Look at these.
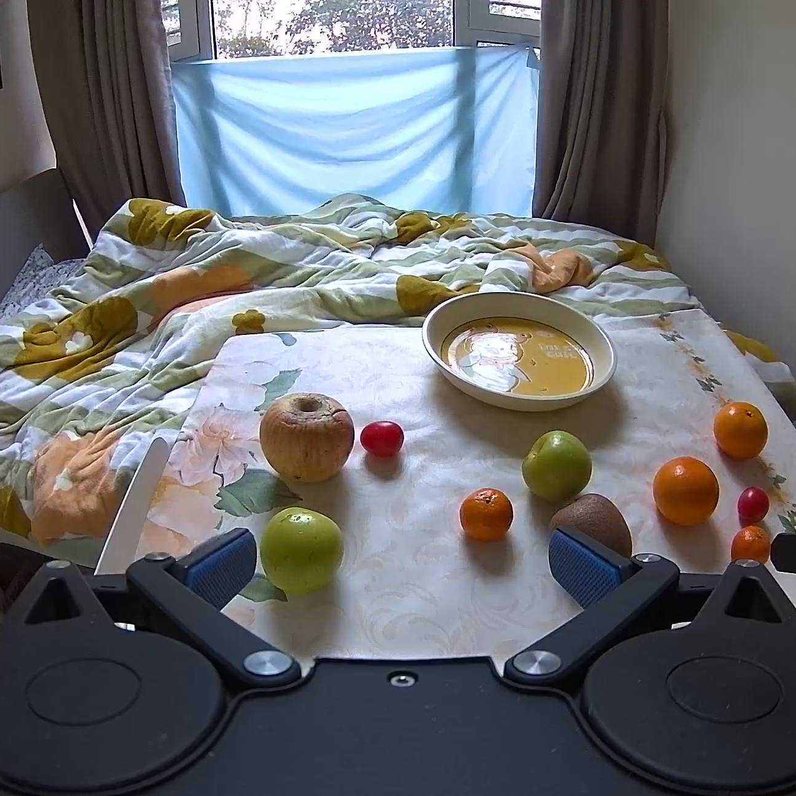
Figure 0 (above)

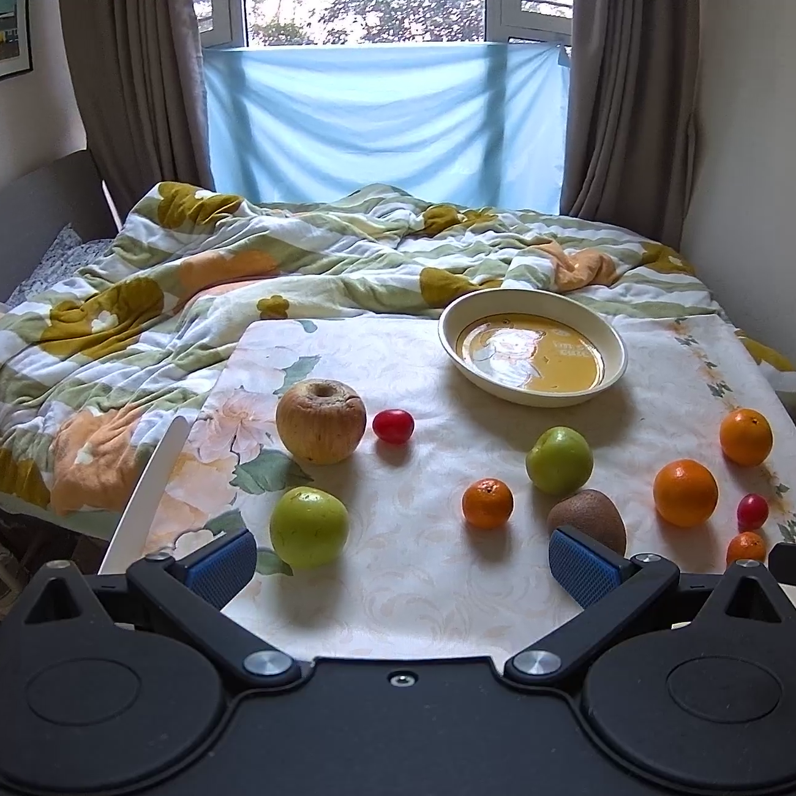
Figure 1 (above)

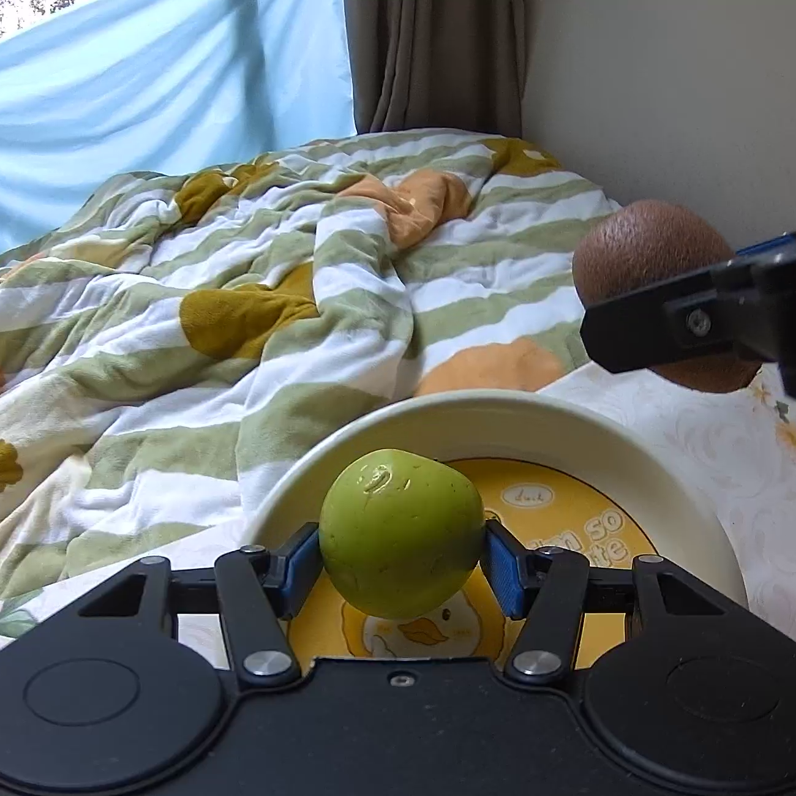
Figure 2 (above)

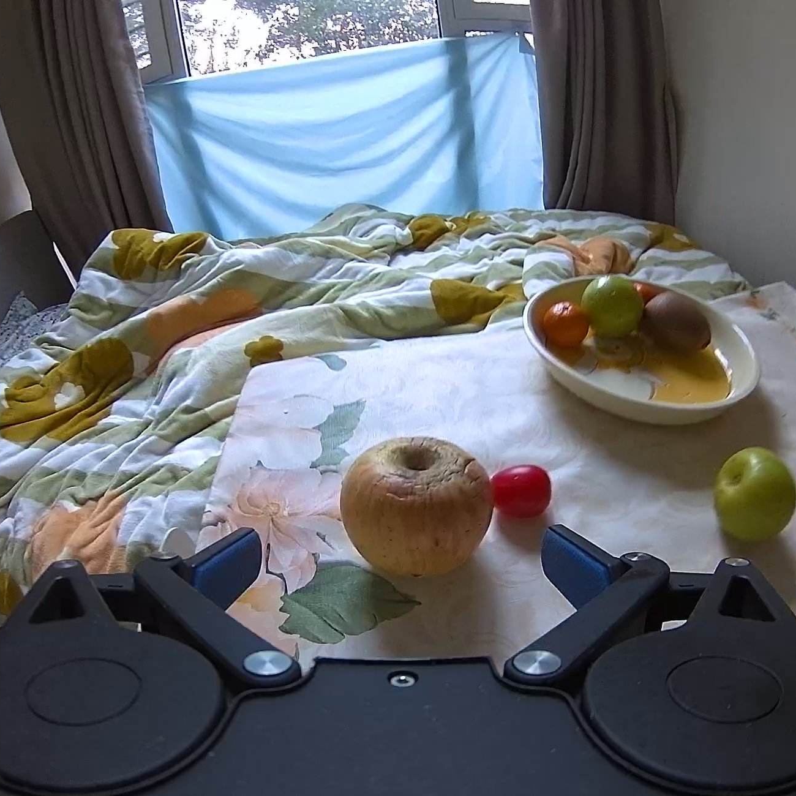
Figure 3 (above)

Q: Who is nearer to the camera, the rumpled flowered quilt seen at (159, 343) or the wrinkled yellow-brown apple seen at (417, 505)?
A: That's the wrinkled yellow-brown apple.
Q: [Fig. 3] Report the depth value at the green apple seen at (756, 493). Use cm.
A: 17.9 centimeters, roughly.
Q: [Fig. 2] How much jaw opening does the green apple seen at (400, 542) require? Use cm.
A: Around 4.8 centimeters, I'd say.
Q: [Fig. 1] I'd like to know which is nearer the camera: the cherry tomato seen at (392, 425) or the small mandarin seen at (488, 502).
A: The small mandarin sits closer.
